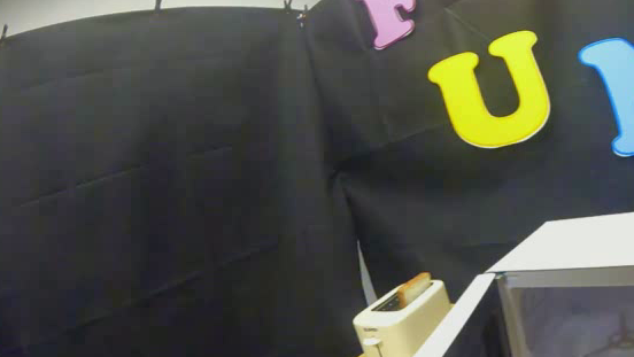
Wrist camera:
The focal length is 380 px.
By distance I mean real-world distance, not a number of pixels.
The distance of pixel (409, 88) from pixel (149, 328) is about 41.0 inches.
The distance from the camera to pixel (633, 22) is 21.2 inches.
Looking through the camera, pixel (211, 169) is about 42.6 inches away.
